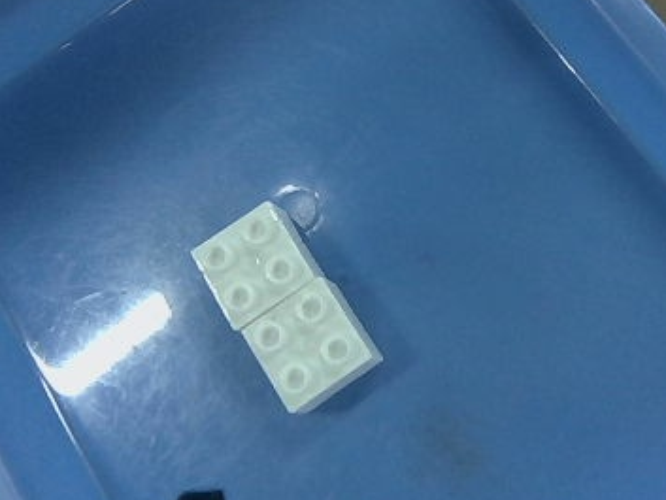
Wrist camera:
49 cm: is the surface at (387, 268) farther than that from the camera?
No.
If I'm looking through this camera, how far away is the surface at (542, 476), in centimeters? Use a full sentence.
The surface at (542, 476) appears at a camera distance of 27.9 cm.
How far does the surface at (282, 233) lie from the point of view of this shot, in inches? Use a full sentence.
Measured from the camera, the surface at (282, 233) is 11.6 in away.
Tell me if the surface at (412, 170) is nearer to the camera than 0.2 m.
No.
